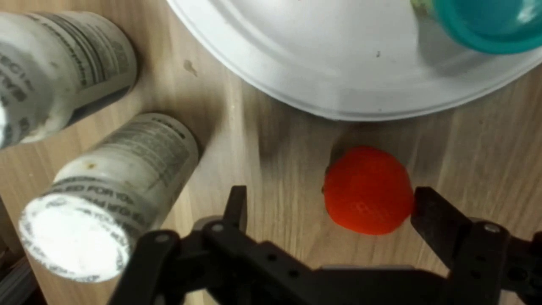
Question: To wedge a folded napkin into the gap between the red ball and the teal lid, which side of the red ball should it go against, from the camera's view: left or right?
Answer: right

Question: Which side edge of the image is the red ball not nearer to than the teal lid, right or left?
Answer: right

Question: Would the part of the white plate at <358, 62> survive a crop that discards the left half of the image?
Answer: yes

